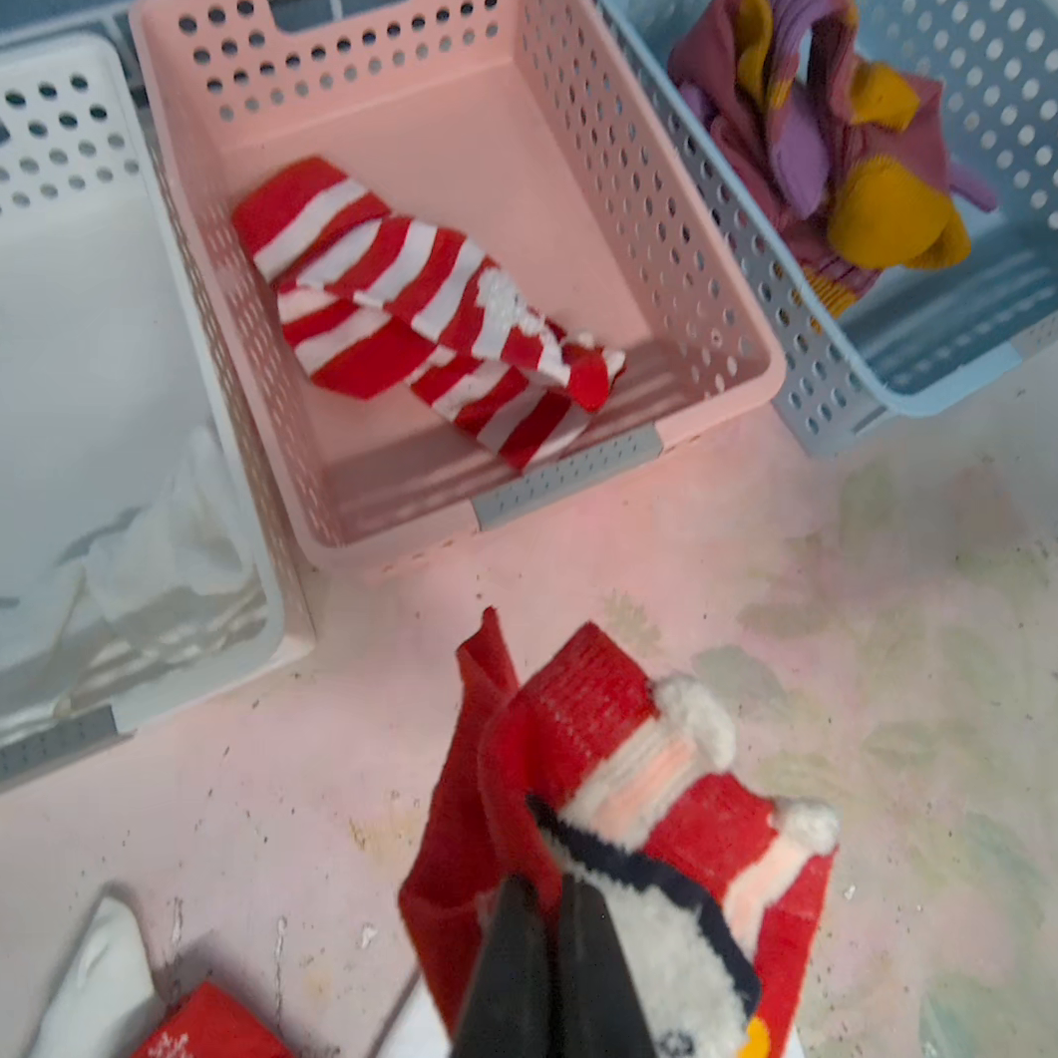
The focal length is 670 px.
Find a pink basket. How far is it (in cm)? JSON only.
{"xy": [467, 96], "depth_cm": 41.2}
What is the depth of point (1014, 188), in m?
0.376
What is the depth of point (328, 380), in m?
0.339
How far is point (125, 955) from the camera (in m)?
0.278
